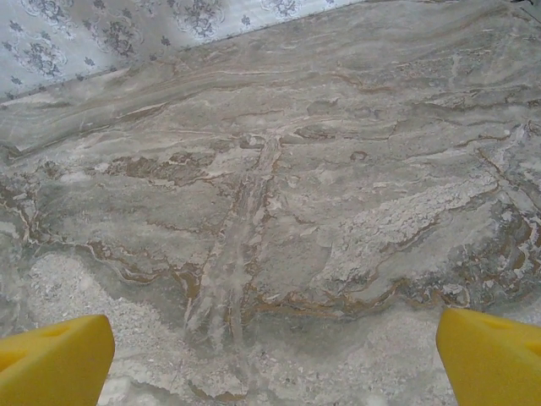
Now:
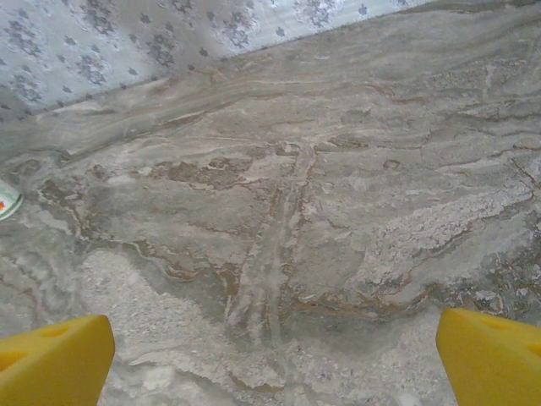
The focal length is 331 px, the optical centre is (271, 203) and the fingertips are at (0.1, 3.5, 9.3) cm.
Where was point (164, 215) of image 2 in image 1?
[121, 214]
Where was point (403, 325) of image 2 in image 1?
[370, 323]
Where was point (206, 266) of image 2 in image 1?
[165, 268]
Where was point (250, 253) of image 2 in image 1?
[212, 252]
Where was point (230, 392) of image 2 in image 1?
[189, 402]
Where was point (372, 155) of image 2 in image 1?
[339, 146]
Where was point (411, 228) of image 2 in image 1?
[378, 222]
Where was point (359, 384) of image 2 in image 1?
[325, 387]
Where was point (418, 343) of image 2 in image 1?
[386, 342]
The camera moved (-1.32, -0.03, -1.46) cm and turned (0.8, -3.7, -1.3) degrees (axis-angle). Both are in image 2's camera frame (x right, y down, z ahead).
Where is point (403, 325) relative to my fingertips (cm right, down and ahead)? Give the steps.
In image 1: (370, 323)
Lens distortion: small
With the camera's turn undone = (370, 323) rotated by (-0.8, 3.7, 1.3) degrees = (391, 333)
Shift in x = 391 - 403 = -12 px
Pixels from centre = 391 - 271 = 120 px
Depth = (focal length * move right - pixels from centre * move ahead) / shift = (331 * (-1.32) - 120 * (-1.46)) / (-12) = (-436.92 - (-175.2)) / (-12) = -261.72 / (-12) = 21.8 cm
Right of the camera = (x - centre x) * depth / focal length = (403 - 271) * 21.8 / 331 = 8.7 cm
Down from the camera = (y - centre y) * depth / focal length = (325 - 203) * 21.8 / 331 = 8.0 cm
From the fingertips = (right, down, depth) - fingertips = (8.7, 8.0, 21.8) - (0.1, 3.5, 9.3) = (8.6, 4.5, 12.5) cm
If I closed now, would that point be between the fingertips? no
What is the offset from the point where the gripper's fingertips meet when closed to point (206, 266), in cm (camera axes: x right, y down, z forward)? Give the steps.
In image 1: (165, 268)
Lens distortion: small
With the camera's turn undone = (165, 268) rotated by (-0.8, 3.7, 1.3) degrees = (186, 269)
Shift in x = 186 - 206 = -20 px
Pixels from centre = 186 - 271 = -85 px
Depth = (focal length * move right - pixels from centre * move ahead) / shift = (331 * (-1.32) - (-85) * (-1.46)) / (-20) = (-436.92 - 124.1) / (-20) = -561.02 / (-20) = 28.1 cm
Right of the camera = (x - centre x) * depth / focal length = (206 - 271) * 28.1 / 331 = -5.5 cm
Down from the camera = (y - centre y) * depth / focal length = (266 - 203) * 28.1 / 331 = 5.3 cm
From the fingertips = (right, down, depth) - fingertips = (-5.5, 5.3, 28.1) - (0.1, 3.5, 9.3) = (-5.6, 1.8, 18.8) cm
If I closed now, would that point be between the fingertips? no
